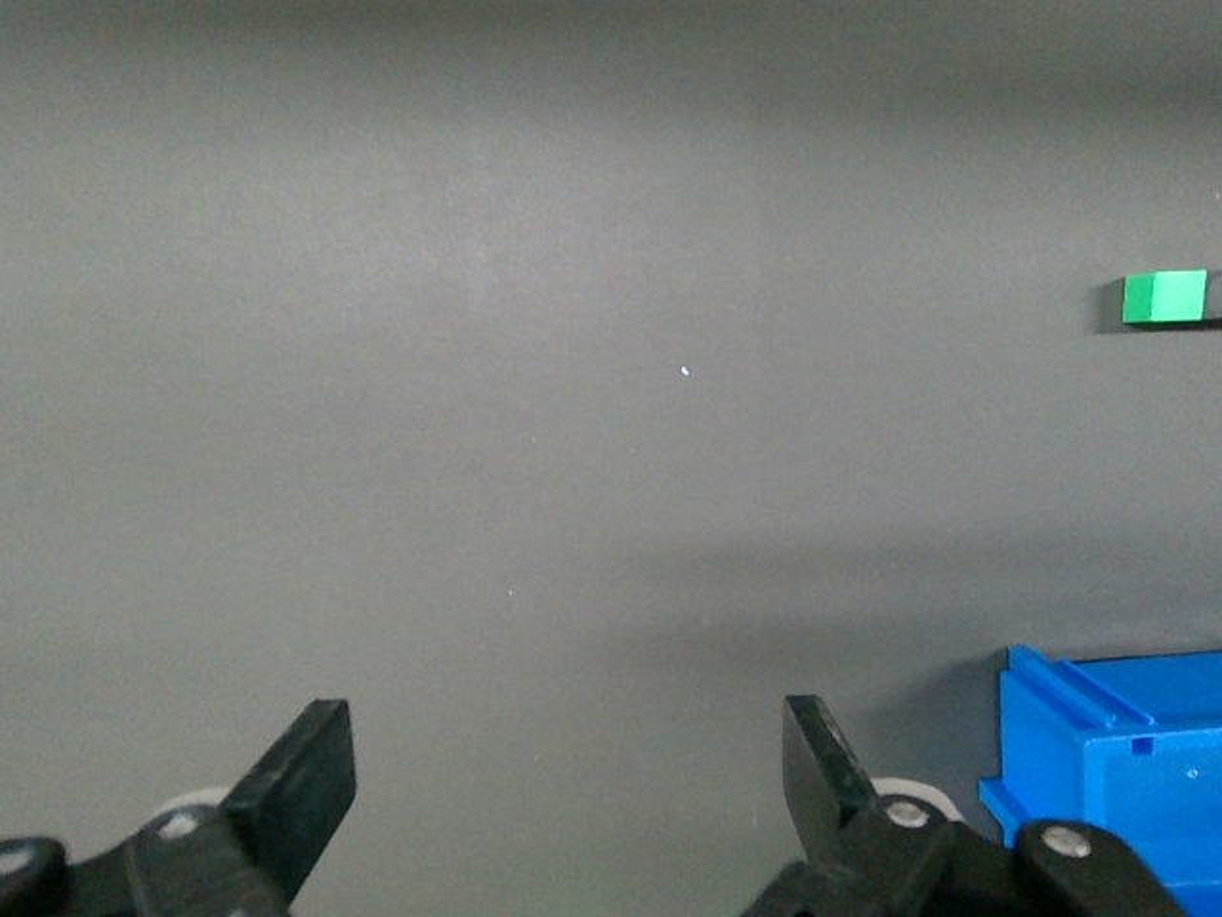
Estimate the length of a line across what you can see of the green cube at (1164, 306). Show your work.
Actual size ≈ 3.8 cm
Edge pixels: (1164, 272), (1164, 325)
Size in pixels = 325 - 272 = 53 px
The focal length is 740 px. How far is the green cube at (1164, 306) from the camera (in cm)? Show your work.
Distance = focal length · actual size / size in pixels = 740 · 3.8 / 53 = 53.1 cm
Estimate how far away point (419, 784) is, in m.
0.621
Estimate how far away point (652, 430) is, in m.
0.579
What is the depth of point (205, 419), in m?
0.582
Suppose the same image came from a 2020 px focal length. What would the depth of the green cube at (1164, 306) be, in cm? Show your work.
Distance = focal length · actual size / size in pixels = 2020 · 3.8 / 53 = 144.8 cm
